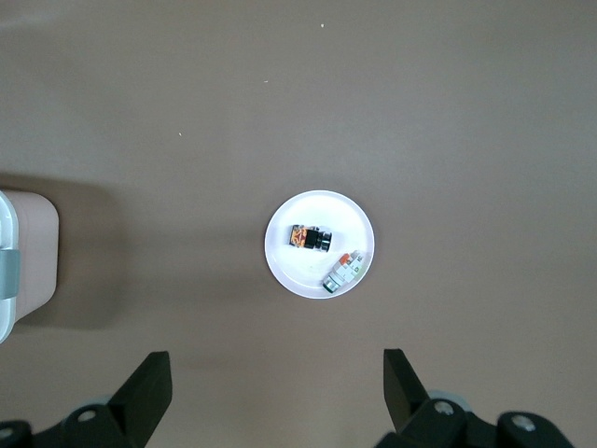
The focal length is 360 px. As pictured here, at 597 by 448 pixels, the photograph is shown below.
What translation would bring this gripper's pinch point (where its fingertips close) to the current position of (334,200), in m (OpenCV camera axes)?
(0.067, -0.102, 0.446)

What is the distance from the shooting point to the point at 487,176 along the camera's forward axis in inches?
24.30

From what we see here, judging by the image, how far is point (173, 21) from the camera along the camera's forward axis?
585 millimetres

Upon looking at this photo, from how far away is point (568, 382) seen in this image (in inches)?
25.84

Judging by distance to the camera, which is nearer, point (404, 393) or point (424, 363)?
point (404, 393)

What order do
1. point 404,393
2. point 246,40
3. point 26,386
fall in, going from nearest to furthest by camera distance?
point 404,393
point 246,40
point 26,386

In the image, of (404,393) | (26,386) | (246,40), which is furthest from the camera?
(26,386)

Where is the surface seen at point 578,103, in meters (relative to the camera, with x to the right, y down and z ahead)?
(0.472, -0.208, 0.607)

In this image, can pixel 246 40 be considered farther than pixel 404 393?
Yes

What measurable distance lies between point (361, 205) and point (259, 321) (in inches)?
10.61

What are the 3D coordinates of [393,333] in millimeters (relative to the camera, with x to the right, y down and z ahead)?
(165, 193, 643)

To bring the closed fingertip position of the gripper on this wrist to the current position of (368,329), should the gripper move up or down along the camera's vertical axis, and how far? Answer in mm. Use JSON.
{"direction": "down", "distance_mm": 126}

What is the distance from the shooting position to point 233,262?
0.626 meters

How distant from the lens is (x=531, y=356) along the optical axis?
2.134 feet

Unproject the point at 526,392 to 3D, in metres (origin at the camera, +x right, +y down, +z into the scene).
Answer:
(0.415, 0.307, 0.657)

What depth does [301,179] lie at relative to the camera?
61.4 centimetres

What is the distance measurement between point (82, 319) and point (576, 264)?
87.9 centimetres

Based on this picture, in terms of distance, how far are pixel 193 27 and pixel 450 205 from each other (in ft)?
1.713

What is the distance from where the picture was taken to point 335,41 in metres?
0.591

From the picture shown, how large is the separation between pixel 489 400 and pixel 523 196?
37.7cm

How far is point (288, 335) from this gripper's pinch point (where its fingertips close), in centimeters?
49.6

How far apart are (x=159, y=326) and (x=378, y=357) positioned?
393 mm

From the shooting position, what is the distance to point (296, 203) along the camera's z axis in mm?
609

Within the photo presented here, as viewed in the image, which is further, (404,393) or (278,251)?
(278,251)

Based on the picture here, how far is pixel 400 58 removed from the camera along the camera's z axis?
0.596m

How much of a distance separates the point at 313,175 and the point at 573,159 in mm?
448

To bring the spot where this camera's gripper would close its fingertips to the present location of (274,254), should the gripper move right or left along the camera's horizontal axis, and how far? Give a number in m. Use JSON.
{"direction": "left", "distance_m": 0.034}
